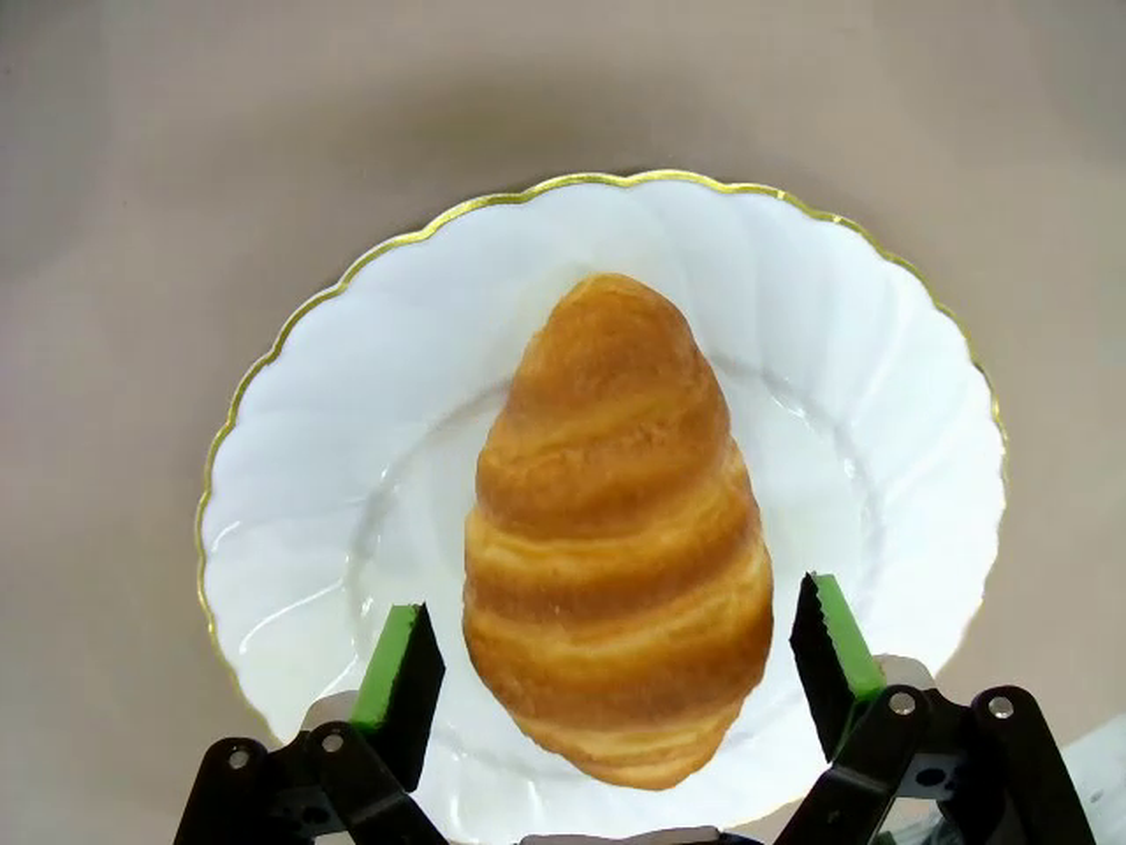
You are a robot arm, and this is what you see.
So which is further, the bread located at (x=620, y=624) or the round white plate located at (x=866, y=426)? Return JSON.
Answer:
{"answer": "round white plate"}
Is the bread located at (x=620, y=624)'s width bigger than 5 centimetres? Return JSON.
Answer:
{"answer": true}
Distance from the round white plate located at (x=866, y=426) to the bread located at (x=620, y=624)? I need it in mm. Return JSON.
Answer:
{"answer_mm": 76}
